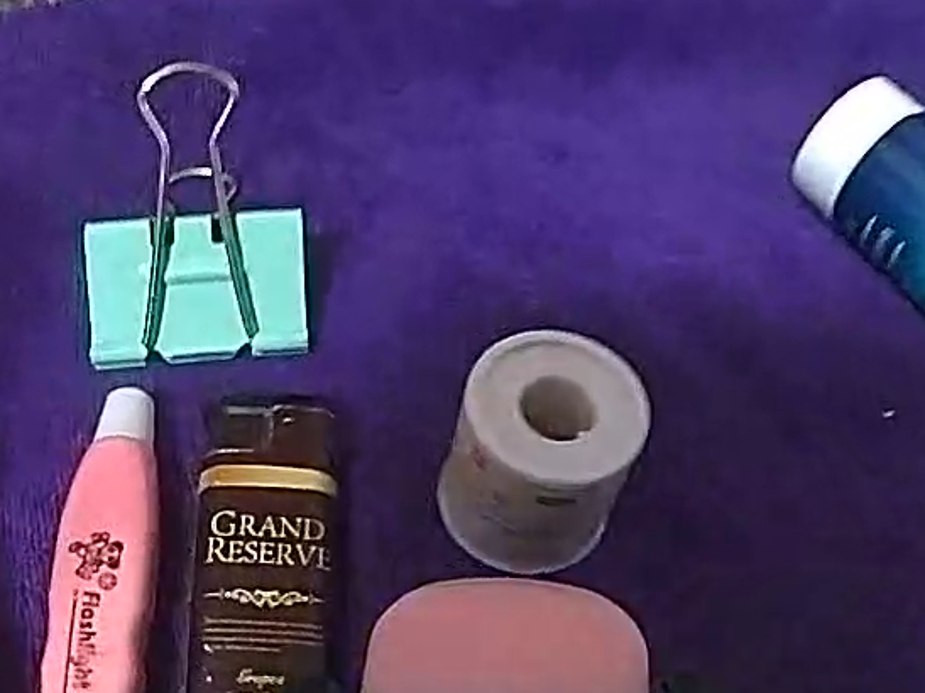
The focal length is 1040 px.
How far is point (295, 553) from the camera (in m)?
0.16
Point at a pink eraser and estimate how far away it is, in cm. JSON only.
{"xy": [503, 663], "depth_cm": 11.4}
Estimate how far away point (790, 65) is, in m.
0.26
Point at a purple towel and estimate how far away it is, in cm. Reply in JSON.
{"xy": [680, 80], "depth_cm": 24.9}
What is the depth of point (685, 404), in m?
0.20
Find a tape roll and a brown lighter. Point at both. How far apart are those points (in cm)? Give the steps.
Tape roll: pixel (545, 452), depth ≈ 15.4 cm
Brown lighter: pixel (261, 578), depth ≈ 15.7 cm
Gap in the image plane ≈ 4.8 cm
Depth gap = 15.7 - 15.4 = 0.3 cm
Distance = √(gap in the image plane² + depth gap²) = √(4.8² + 0.3²) = 4.8 cm
